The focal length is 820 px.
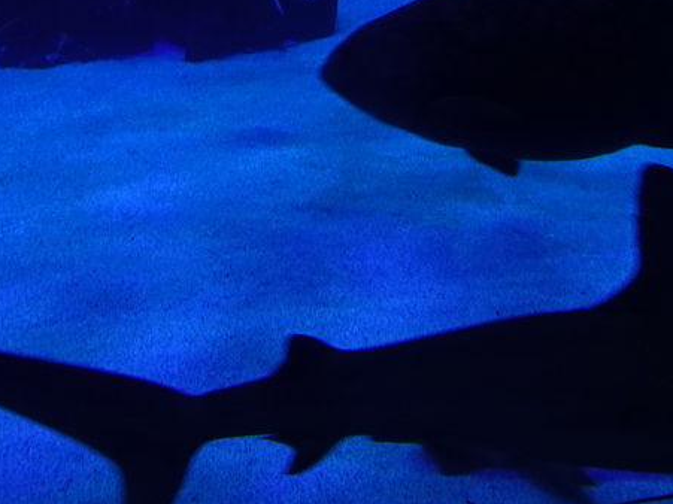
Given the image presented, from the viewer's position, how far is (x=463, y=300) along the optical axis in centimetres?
393

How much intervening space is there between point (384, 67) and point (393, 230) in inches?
107

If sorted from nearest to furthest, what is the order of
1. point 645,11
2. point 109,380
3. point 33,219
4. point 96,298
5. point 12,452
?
point 645,11 → point 109,380 → point 12,452 → point 96,298 → point 33,219

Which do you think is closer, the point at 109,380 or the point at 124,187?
the point at 109,380

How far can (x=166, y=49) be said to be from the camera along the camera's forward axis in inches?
322

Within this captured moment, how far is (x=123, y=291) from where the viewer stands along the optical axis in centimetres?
425

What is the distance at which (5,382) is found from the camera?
2129 mm

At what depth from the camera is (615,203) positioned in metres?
4.85

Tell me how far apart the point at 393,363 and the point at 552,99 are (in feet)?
2.41

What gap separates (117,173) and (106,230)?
82cm

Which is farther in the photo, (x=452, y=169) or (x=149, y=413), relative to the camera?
(x=452, y=169)

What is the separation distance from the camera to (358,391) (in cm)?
198

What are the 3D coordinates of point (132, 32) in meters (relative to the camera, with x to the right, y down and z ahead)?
(-1.96, -2.16, 8.13)

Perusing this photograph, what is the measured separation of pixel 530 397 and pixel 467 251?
255 centimetres

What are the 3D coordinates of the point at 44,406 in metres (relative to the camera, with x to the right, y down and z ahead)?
(-0.71, 0.38, 2.16)

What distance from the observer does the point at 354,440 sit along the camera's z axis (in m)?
3.31

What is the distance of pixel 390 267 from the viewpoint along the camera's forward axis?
168 inches

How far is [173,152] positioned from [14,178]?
1.02 m

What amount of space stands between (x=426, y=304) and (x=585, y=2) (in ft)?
7.52

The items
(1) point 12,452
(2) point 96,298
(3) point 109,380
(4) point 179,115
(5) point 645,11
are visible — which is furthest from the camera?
(4) point 179,115

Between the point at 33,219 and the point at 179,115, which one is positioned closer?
the point at 33,219

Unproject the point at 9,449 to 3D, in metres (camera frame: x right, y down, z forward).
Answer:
(-1.25, 0.76, 3.42)

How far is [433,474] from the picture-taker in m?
3.07
